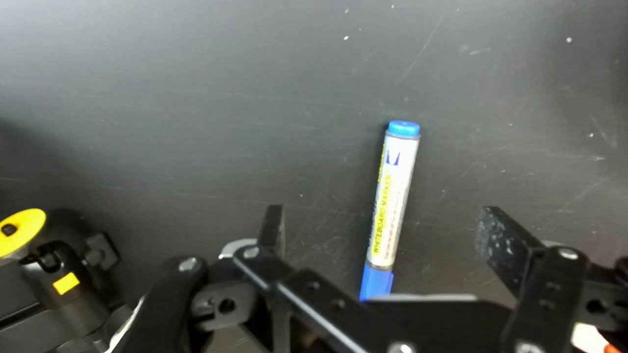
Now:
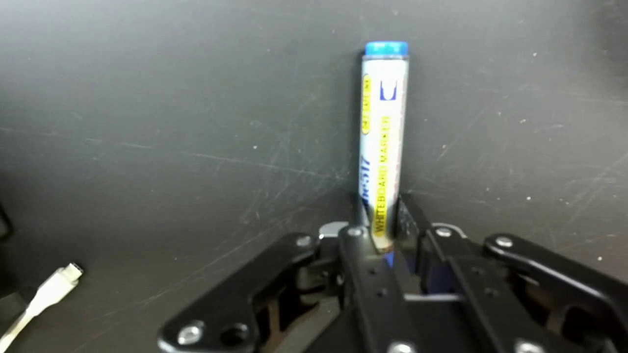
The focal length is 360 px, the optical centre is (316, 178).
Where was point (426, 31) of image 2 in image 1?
[429, 111]
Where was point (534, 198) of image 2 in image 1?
hidden
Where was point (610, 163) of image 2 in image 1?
[570, 199]
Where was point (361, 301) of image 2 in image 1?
on the gripper
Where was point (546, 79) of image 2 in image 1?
[520, 141]
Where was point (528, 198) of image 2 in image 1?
hidden
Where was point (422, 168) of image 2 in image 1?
[427, 207]
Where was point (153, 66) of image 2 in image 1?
[226, 141]
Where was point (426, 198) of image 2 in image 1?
[430, 228]
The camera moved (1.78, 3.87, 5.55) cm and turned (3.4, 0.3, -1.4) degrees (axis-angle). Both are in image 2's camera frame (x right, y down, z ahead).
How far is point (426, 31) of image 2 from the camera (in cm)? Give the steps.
Match in image 1: (429, 111)
Lens distortion: small
Corrected for the turn = (429, 111) rotated by (-3.4, -0.3, 1.4) degrees = (427, 136)
Disparity in y = 136 - 31 = 105 px
Pixels from centre = 136 - 178 = -42 px
Depth = (focal length * move down - pixels from centre * move ahead) / disparity = (360 * 3.87 - (-42) * 5.55) / 105 = (1393.2 - (-233.1)) / 105 = 1626.3 / 105 = 15.5 cm
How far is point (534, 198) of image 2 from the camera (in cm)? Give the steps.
Match in image 1: hidden, so can't triangulate
Depth: about 18.1 cm
